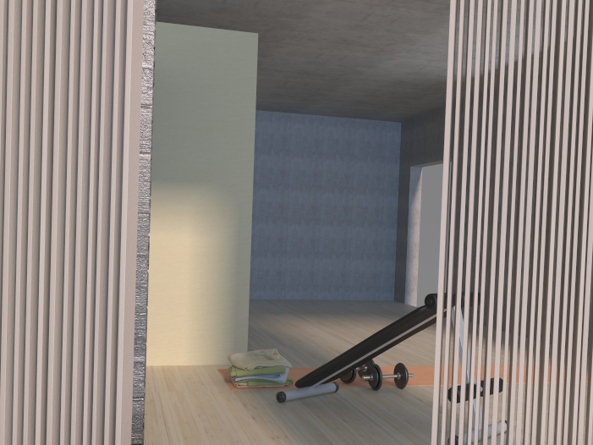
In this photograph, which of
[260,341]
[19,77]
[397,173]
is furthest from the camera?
[397,173]

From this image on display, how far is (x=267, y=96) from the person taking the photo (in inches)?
389

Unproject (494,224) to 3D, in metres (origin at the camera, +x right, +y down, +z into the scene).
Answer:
(0.63, 0.01, 2.34)

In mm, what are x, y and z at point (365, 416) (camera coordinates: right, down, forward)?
(389, 1103, 4199)

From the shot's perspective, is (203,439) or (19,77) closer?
(19,77)

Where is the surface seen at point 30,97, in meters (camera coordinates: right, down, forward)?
(-0.70, -0.33, 2.05)

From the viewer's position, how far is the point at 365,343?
4.11 m

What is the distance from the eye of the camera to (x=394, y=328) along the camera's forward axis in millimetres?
3972

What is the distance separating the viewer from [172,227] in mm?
5615

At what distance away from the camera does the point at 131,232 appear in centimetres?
211

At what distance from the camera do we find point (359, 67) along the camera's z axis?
311 inches

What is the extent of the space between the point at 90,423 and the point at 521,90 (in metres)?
7.04

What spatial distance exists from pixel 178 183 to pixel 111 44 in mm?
3551

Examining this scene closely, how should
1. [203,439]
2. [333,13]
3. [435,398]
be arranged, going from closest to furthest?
[435,398] < [203,439] < [333,13]

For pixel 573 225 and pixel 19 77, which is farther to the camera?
pixel 573 225

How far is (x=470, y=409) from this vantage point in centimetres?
232

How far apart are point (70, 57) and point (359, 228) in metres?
9.56

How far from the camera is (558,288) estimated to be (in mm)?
2396

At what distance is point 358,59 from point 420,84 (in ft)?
4.33

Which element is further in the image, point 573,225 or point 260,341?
point 260,341

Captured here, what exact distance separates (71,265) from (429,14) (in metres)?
4.53

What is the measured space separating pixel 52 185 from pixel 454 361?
1.29 m

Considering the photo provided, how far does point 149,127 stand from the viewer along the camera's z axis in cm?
260
